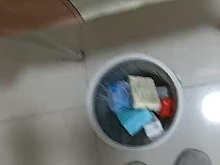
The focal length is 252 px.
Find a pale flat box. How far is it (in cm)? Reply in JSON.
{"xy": [142, 91], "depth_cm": 69.5}
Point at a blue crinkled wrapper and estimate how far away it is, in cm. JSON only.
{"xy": [117, 96], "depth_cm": 72.8}
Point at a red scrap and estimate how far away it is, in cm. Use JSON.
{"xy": [167, 106], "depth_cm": 69.7}
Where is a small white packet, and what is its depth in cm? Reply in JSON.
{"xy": [153, 130], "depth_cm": 67.0}
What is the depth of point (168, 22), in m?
0.898
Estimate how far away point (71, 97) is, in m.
0.934
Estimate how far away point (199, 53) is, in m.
0.876
